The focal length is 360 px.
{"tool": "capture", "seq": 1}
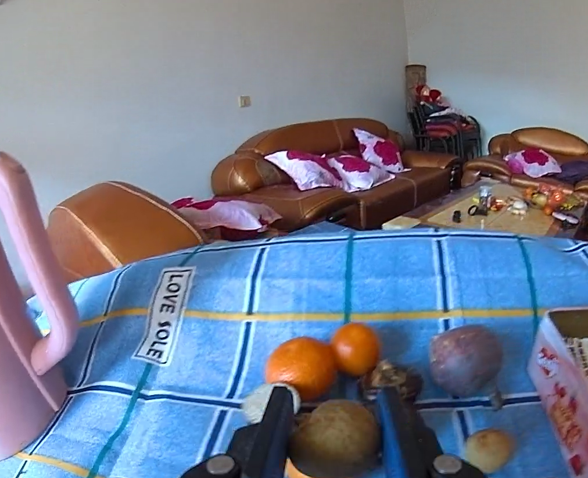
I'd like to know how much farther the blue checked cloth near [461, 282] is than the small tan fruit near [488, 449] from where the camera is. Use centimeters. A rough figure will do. ~13 centimeters
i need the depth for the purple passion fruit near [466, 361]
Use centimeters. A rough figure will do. ~18 centimeters
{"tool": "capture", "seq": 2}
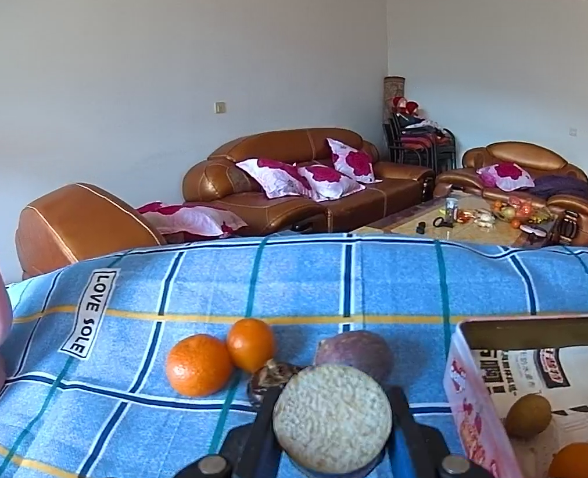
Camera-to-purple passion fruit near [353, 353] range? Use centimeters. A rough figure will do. ~20 centimeters
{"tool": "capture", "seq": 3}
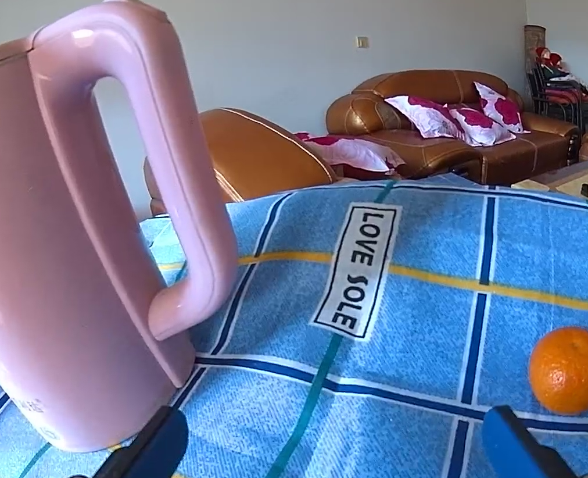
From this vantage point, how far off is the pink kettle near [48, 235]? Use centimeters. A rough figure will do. ~13 centimeters
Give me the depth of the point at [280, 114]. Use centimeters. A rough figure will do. ~221 centimeters
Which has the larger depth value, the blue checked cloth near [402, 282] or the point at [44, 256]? The blue checked cloth near [402, 282]
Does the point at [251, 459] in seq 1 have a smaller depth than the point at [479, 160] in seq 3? Yep
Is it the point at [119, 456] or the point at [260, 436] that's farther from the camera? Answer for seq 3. The point at [260, 436]
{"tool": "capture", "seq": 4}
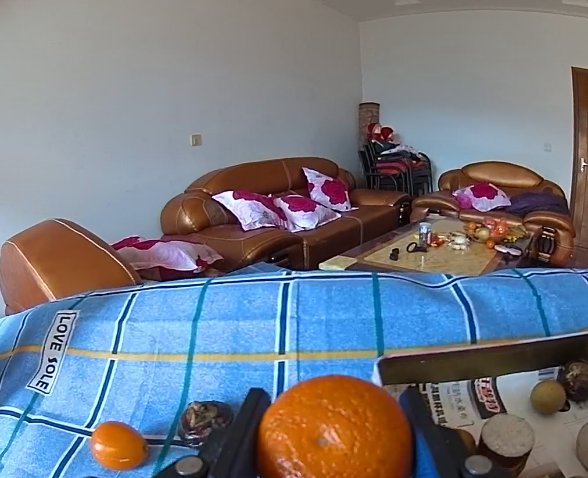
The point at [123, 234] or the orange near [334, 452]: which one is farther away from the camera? The point at [123, 234]
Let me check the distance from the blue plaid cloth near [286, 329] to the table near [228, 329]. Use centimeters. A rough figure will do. ~5 centimeters
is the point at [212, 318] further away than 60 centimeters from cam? Nope
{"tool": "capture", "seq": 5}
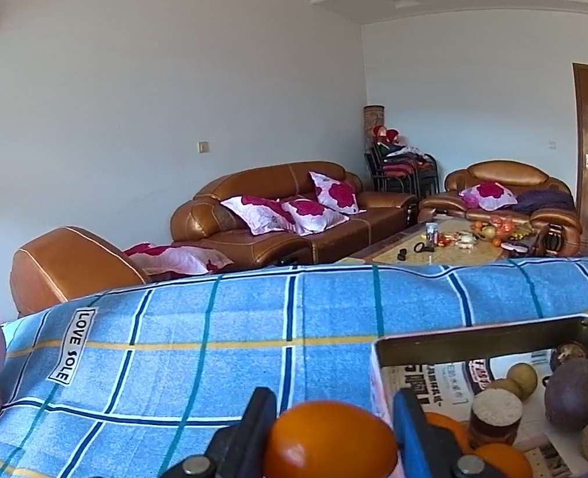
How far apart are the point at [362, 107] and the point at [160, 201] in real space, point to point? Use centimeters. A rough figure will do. ~295 centimeters
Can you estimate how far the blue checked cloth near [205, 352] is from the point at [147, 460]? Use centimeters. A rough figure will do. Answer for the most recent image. ~12 centimeters
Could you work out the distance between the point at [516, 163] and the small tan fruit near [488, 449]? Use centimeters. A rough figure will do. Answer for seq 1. ~336 centimeters
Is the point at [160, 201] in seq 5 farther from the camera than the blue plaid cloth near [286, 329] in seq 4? Yep
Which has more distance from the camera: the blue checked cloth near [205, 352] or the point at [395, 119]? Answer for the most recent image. The point at [395, 119]
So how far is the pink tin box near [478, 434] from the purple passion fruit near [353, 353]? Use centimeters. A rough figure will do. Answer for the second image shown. ~9 centimeters
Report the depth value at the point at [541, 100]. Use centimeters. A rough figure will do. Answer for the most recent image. ~309 centimeters
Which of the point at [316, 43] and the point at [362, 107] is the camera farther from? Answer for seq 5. The point at [362, 107]
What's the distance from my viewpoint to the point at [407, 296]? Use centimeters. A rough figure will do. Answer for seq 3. ~20 centimeters
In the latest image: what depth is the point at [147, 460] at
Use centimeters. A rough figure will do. ~20 centimeters
